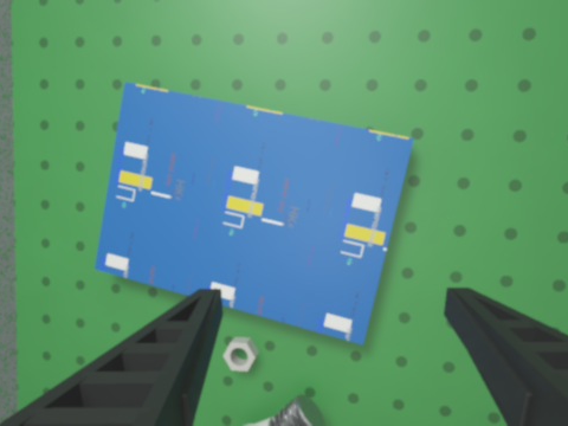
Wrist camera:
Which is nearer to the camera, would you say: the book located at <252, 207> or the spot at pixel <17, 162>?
The book located at <252, 207>
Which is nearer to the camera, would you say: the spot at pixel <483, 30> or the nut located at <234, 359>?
The spot at pixel <483, 30>
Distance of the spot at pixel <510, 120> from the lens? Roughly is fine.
25 cm
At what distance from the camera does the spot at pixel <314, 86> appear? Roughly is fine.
27 cm
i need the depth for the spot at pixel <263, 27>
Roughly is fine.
27 cm
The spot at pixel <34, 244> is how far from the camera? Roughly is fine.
32 cm
